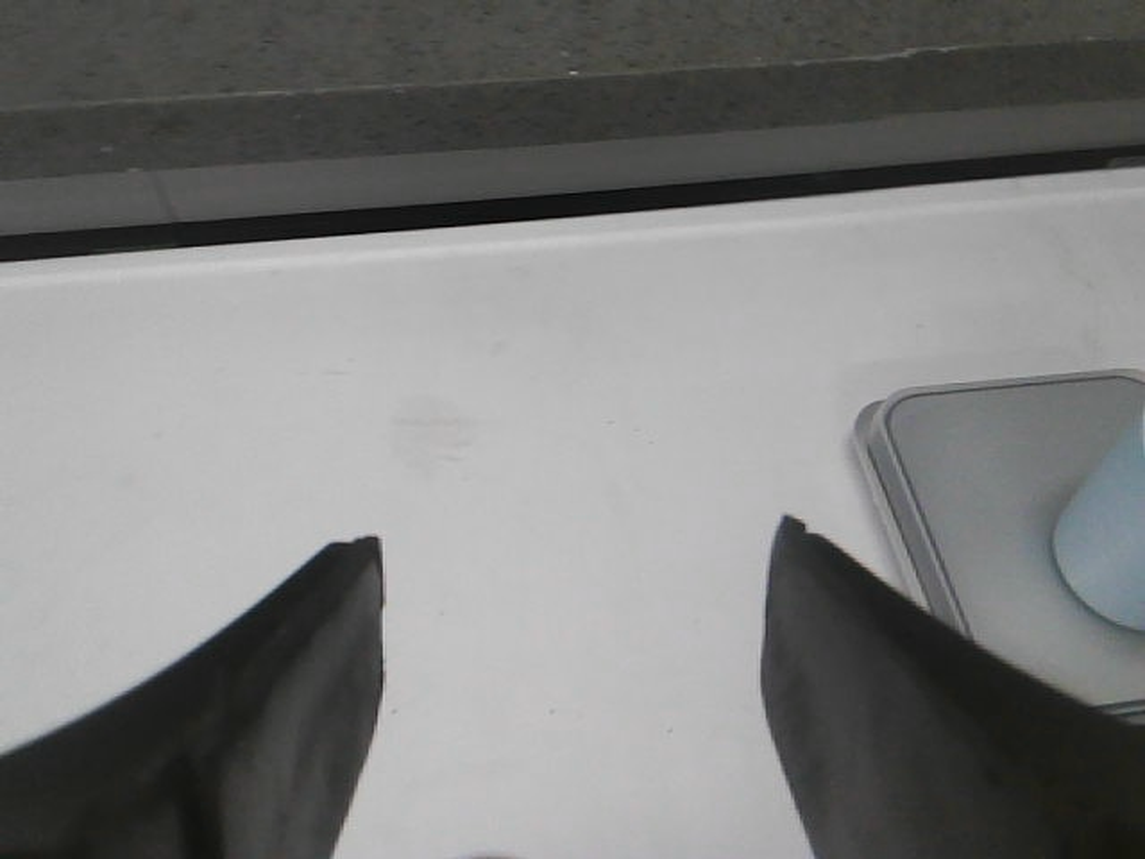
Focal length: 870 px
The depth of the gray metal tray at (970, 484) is 36.7cm.
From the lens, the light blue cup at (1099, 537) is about 31.5cm away.
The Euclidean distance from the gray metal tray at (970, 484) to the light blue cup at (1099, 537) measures 5.8cm.
